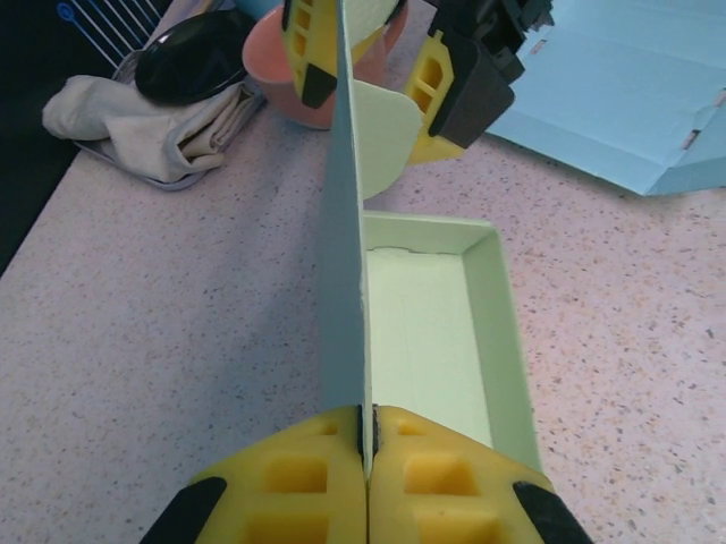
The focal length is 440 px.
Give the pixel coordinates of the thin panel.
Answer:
(344, 227)

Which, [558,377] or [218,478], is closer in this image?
[218,478]

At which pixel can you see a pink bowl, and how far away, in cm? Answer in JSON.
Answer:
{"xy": [272, 67], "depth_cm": 38.0}

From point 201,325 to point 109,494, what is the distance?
132mm

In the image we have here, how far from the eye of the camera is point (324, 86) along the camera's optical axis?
0.234 meters

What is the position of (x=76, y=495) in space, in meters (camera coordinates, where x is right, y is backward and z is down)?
(-0.207, -0.315, 0.162)

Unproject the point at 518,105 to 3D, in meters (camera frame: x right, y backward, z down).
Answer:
(0.127, -0.357, -0.135)

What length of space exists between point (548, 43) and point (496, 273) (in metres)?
0.243

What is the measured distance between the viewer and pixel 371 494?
6.0cm

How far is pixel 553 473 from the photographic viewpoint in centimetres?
24.2

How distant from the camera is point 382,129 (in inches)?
6.61

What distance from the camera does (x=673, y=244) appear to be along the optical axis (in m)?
0.278

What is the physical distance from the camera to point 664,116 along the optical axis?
0.315m

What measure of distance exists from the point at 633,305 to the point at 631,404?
0.197 feet

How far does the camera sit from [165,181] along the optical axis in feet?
1.368

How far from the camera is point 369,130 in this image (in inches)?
6.47

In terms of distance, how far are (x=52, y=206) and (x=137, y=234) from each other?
140mm

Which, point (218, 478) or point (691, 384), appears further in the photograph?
point (691, 384)
